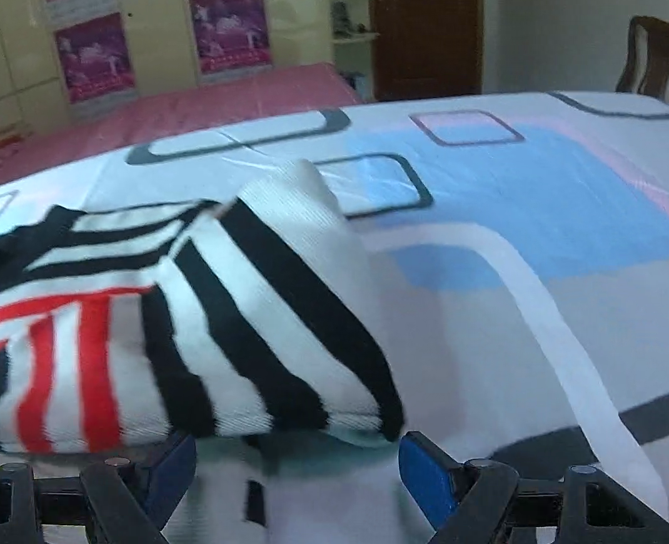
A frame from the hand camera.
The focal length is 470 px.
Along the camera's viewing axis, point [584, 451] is 0.5 ft out.
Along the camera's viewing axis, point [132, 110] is 5.6 ft out.
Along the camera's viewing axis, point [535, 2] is 8.2 ft out.
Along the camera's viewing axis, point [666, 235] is 1.0 ft out.
